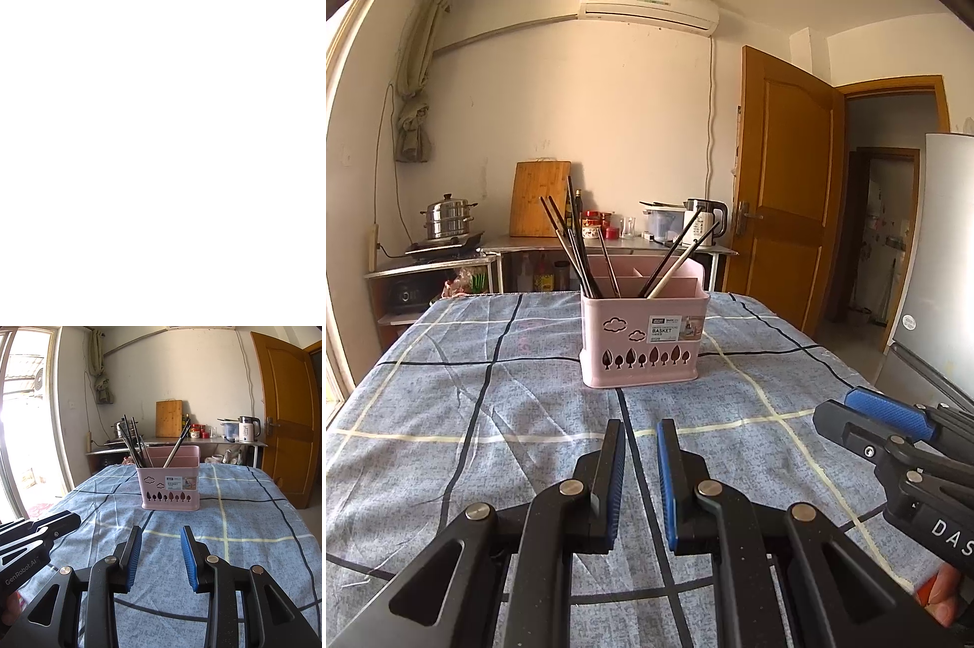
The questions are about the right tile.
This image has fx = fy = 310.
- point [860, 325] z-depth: 3.0 meters
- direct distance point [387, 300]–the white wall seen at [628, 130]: 1.6 meters
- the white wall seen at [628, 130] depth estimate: 1.5 meters
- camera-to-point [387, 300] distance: 1.2 meters
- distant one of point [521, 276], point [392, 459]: point [521, 276]
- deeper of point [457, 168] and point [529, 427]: point [457, 168]
